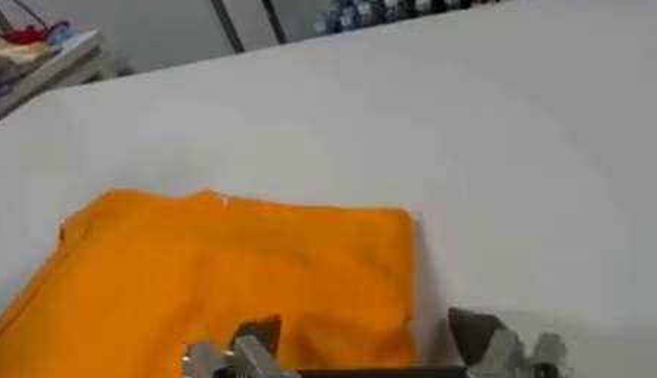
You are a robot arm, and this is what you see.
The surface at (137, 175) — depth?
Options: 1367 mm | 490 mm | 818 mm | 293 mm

490 mm

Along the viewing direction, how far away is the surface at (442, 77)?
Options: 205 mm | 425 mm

425 mm

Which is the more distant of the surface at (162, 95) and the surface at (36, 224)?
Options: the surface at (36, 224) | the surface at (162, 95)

the surface at (162, 95)

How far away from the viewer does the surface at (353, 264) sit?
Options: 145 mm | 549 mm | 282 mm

282 mm

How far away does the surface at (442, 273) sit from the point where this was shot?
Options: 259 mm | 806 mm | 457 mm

259 mm

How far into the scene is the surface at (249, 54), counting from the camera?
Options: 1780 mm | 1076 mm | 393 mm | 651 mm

651 mm

